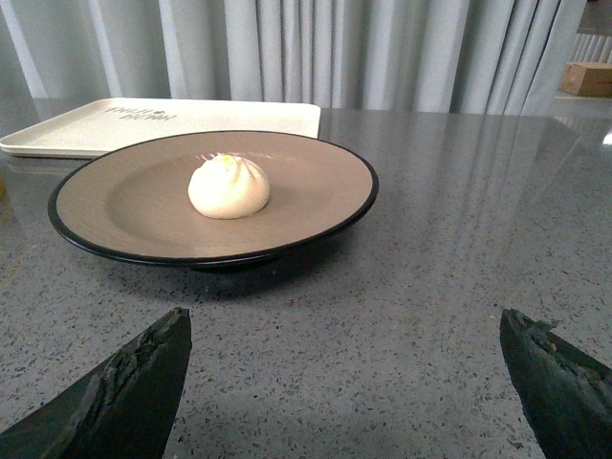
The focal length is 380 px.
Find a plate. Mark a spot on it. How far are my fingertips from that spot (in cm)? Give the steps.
Where the fingertips would meet: pixel (336, 319), depth ≈ 10.0 cm
Plate: pixel (121, 207), depth ≈ 26.3 cm
Forward = object depth - fingertip depth = 26.3 - 10.0 = 16.3 cm
Right of the fingertips ≈ -13.6 cm
Down from the fingertips ≈ -4.1 cm
Distance = √(forward² + right² + down²) = √(16.3² + (-13.6)² + (-4.1)²) = 21.6 cm
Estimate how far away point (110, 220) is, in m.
0.23
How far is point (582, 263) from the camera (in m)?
0.27
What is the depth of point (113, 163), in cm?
29.9
